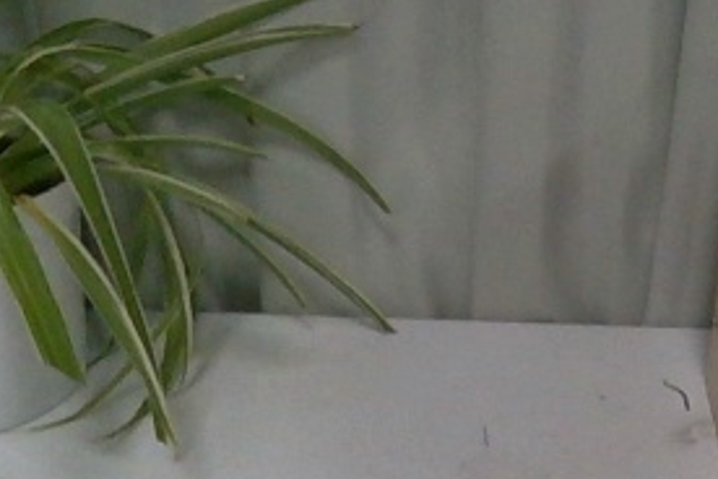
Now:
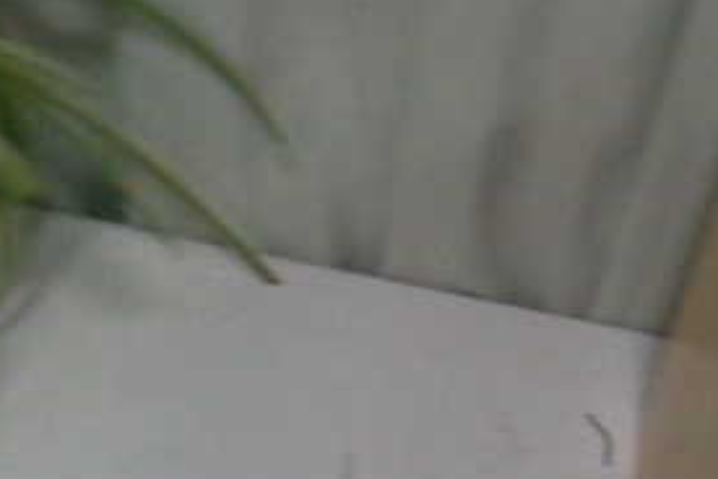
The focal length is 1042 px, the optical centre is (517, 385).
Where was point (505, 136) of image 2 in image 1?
[560, 174]
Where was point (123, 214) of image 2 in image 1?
[260, 305]
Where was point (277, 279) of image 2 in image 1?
[392, 329]
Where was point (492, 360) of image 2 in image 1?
[577, 359]
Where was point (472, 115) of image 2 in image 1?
[532, 162]
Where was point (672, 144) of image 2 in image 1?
[688, 152]
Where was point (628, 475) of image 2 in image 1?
[706, 413]
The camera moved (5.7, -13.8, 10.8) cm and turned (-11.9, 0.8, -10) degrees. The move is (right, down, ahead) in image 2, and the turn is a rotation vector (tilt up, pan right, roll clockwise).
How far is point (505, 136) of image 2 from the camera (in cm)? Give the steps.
Match in image 1: (560, 174)
Lens distortion: small
Without the rotation = (560, 174) rotated by (11.9, -0.8, 10) degrees = (606, -53)
Shift in y = -53 − 136 = -189 px
Pixels from centre = -53 − 385 = -438 px
Depth = (focal length × move down − pixels from centre × move ahead) / shift = (1042 × (-13.8) − (-438) × 10.8) / (-189) = (-14379.6 − (-4730.4)) / (-189) = -9649.2 / (-189) = 51.1 cm
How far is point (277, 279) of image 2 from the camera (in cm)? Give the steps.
Match in image 1: (392, 329)
Lens distortion: small
Without the rotation = (392, 329) rotated by (11.9, -0.8, 10) degrees = (404, 84)
Shift in y = 84 − 279 = -195 px
Pixels from centre = 84 − 385 = -301 px
Depth = (focal length × move down − pixels from centre × move ahead) / shift = (1042 × (-13.8) − (-301) × 10.8) / (-195) = (-14379.6 − (-3250.8)) / (-195) = -11128.8 / (-195) = 57.1 cm
